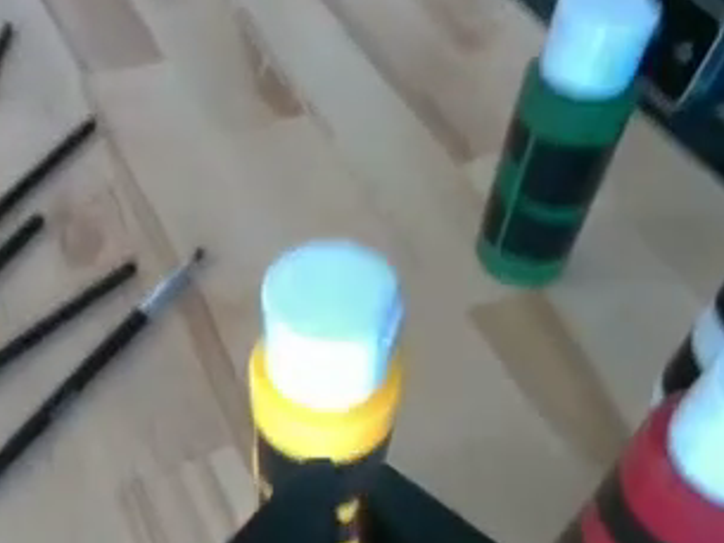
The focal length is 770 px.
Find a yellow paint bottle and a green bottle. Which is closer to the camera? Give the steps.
Yellow paint bottle: pixel (324, 373), depth ≈ 14.7 cm
Green bottle: pixel (575, 100), depth ≈ 22.0 cm
Comparison: 14.7 < 22.0
Closer: yellow paint bottle
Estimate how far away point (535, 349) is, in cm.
26.2
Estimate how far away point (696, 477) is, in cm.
14.5
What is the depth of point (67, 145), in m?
0.32
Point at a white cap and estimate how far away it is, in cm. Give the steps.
Position in the image: (333, 309)
Endpoints: (332, 240), (332, 409)
Apparent span = 409 − 240 = 169 px
Physical span ≈ 3.3 cm
Distance from the camera = focal length × physical span ÷ apparent span = 770 × 3.3 ÷ 169 = 15.0 cm
